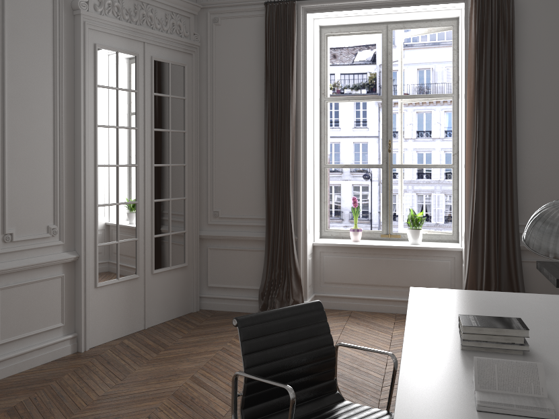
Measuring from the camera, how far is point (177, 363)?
4607 millimetres

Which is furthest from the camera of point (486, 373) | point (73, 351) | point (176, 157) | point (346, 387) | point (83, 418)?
point (176, 157)

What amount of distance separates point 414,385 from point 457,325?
86 cm

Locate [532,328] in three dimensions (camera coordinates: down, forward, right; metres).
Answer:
(0.56, 2.90, 1.19)

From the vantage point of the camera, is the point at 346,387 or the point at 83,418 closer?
the point at 83,418

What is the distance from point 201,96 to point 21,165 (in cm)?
226

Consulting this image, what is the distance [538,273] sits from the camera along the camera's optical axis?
216 inches

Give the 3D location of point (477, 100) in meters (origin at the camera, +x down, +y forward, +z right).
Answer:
(-0.98, 5.34, 1.78)

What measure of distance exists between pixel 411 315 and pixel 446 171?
625cm

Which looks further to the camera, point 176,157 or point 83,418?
point 176,157

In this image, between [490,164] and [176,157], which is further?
[176,157]

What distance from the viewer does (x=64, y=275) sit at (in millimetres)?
4704

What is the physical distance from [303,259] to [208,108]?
182 cm

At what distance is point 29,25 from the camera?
4.30 m

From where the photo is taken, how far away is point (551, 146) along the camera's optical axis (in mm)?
5366

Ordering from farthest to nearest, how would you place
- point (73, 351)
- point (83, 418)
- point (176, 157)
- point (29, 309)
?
1. point (176, 157)
2. point (73, 351)
3. point (29, 309)
4. point (83, 418)

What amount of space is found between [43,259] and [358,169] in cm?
575

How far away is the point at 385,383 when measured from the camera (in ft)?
14.0

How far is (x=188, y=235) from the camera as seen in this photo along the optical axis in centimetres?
601

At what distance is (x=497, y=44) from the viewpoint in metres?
5.32

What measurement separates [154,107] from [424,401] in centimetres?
413

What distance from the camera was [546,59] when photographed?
5.31 metres

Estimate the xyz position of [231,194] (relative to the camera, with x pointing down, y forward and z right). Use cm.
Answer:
(-16, 611, -50)
